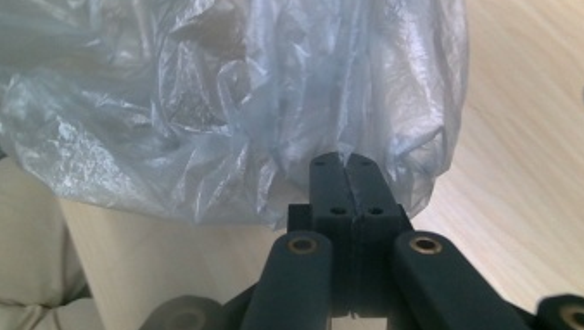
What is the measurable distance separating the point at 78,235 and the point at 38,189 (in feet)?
0.406

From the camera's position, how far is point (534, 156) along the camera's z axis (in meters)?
0.334

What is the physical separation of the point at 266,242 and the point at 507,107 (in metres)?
0.262

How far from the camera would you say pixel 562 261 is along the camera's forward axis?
307 mm

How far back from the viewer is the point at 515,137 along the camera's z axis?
34.1 centimetres

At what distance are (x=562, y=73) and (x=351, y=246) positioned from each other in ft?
1.254

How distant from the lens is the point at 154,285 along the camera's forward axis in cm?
35.2

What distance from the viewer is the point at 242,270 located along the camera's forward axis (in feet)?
1.131

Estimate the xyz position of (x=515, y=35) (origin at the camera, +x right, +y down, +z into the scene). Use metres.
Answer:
(0.228, -0.132, 0.370)

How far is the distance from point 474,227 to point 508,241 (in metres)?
0.030

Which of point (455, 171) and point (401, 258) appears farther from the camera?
point (455, 171)

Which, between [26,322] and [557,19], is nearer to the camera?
[557,19]

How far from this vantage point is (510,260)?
313 millimetres

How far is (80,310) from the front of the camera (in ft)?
1.485

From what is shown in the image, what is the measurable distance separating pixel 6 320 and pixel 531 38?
64.0 centimetres

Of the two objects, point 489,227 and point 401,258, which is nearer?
point 401,258

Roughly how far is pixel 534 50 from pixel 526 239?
18.9 cm

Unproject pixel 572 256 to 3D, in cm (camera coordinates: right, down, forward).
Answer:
(23.8, 7.8, 30.7)

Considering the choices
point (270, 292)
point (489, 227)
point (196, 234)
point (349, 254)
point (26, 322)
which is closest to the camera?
point (270, 292)

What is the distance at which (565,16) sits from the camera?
368 millimetres

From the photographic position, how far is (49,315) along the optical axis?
1.489 ft

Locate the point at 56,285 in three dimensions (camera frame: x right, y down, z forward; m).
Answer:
(-0.290, 0.149, 0.471)

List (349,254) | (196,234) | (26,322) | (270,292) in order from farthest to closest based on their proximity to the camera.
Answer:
(26,322)
(196,234)
(349,254)
(270,292)
